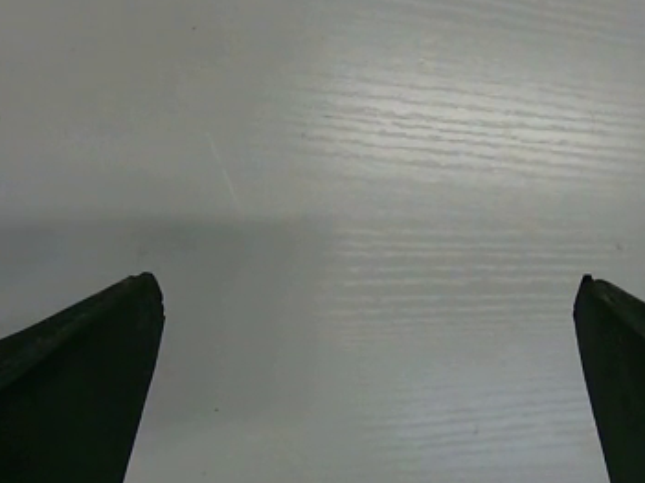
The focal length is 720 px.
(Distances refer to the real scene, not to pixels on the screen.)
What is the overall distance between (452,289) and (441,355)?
0.025 m

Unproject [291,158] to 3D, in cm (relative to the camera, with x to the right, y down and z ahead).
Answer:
(-1.0, -2.8, 24.8)

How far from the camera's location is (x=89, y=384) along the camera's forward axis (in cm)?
12.2

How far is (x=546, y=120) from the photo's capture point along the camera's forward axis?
0.263m

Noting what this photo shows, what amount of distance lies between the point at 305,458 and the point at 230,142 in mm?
116

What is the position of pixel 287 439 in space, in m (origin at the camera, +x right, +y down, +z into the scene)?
(-0.012, 0.071, 0.263)

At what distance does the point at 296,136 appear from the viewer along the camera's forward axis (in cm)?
24.7

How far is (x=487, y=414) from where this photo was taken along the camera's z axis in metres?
0.277

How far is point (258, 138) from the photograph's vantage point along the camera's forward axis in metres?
0.245

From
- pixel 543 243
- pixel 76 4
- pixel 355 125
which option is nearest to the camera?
pixel 76 4

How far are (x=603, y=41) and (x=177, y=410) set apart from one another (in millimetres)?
206

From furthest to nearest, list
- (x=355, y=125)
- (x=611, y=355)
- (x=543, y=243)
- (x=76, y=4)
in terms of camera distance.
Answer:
1. (x=543, y=243)
2. (x=355, y=125)
3. (x=76, y=4)
4. (x=611, y=355)

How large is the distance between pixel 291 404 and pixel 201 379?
3.3 centimetres

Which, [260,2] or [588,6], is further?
[588,6]

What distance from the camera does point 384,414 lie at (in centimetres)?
26.9

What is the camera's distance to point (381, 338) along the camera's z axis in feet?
0.866

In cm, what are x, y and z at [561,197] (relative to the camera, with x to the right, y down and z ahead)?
(9.2, -1.7, 26.9)

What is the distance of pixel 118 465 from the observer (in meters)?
0.134

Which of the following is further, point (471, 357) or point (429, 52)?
point (471, 357)

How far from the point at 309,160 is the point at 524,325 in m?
0.105

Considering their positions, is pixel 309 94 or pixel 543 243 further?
pixel 543 243

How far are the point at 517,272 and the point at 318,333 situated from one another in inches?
3.11

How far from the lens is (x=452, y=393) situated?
27.3cm
